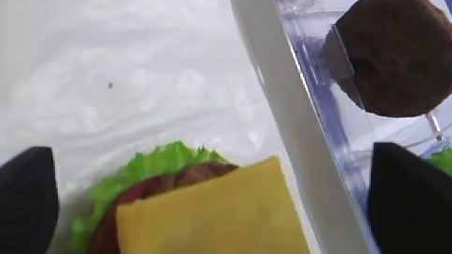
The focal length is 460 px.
> lateral/vertical alignment correction for the cheese at pixel (219, 250)
(1) 0.1 inches right, 2.2 inches up
(2) 0.1 inches right, 2.2 inches down
2
> Along the line the hand is pointing, how far ahead of the fingertips does the cheese at pixel (219, 250) lie?
(1) 2.1 inches
(2) 1.3 inches
2
